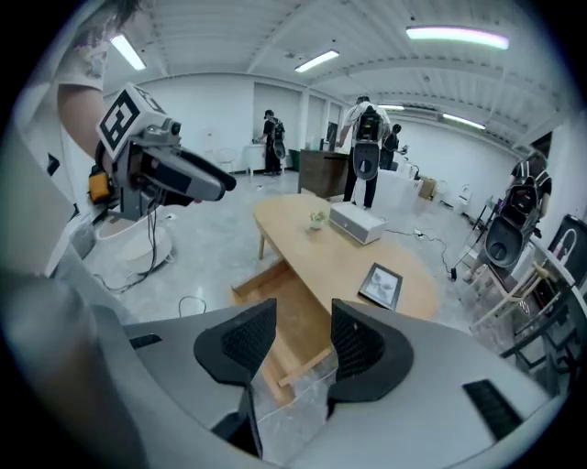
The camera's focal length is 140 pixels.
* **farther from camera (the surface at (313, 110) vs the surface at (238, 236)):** the surface at (313, 110)
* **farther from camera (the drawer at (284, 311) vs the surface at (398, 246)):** the surface at (398, 246)
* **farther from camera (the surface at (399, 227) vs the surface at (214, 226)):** the surface at (399, 227)
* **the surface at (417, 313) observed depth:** 0.297 m
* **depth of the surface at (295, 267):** 0.438 m
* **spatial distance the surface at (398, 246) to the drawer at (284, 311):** 0.555 m
